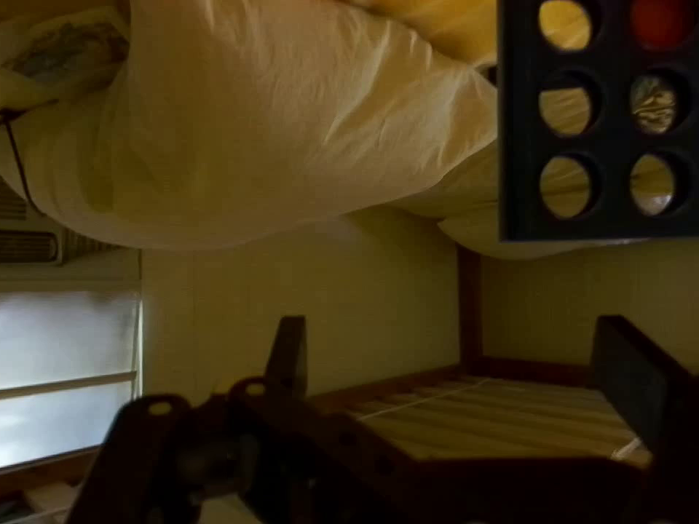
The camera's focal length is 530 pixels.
pixel (440, 239) distance from viewpoint = 2054 mm
farther from camera (pixel (626, 225) vs pixel (64, 153)) = pixel (64, 153)
distance from camera to pixel (62, 385) = 1122 mm
3D dist pixel (416, 346) to pixel (440, 239) = 425 mm
pixel (164, 168) range from camera = 473 mm
